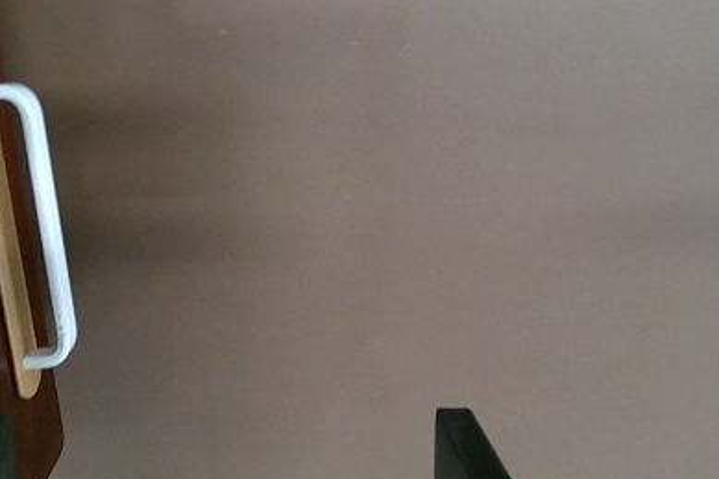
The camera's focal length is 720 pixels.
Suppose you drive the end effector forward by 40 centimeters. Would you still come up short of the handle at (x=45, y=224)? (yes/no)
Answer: No
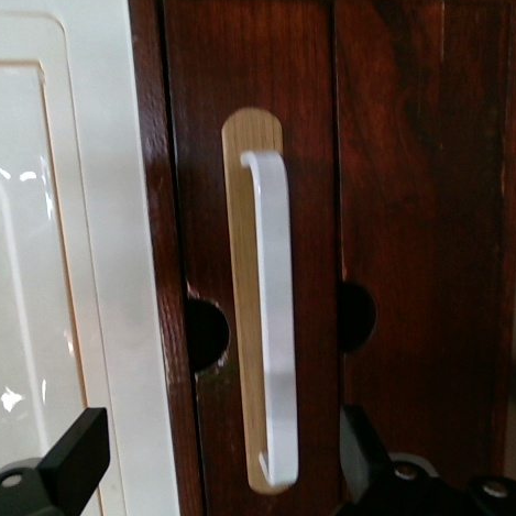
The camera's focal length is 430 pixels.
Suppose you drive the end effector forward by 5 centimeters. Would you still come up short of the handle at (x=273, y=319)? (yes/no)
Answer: No
